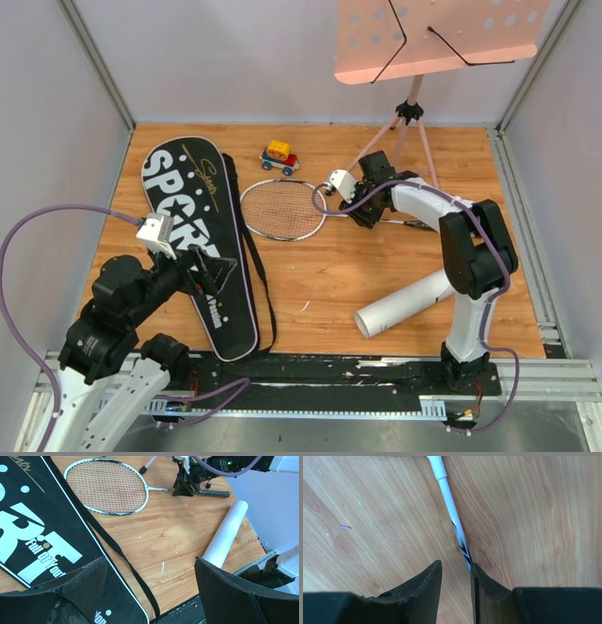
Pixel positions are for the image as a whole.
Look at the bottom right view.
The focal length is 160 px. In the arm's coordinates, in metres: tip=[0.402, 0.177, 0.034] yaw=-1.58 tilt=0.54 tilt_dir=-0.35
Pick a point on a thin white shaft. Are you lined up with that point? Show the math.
Thin white shaft: pixel (452, 508)
Where the gripper would land: (452, 558)
Offset right in the image ≈ 0.001 m
Offset up in the image ≈ 0.050 m
Image right, in the arm's axes = (cos(yaw), sin(yaw)) = (cos(-1.58), sin(-1.58)) = (-0.009, -1.000)
Image up, in the arm's axes = (-sin(yaw), cos(yaw)) = (1.000, -0.009)
Move = offset right × image right + offset up × image up = 0.001 × (-0.009, -1.000) + 0.050 × (1.000, -0.009) = (0.050, -0.001) m
Target = tip + move = (0.402, 0.177) + (0.050, -0.001) = (0.452, 0.176) m
Length of the move = √(0.050² + (-0.001)²) = 0.050 m
Lined up (within 0.02 m)? 0.050 ≥ 0.02, so no
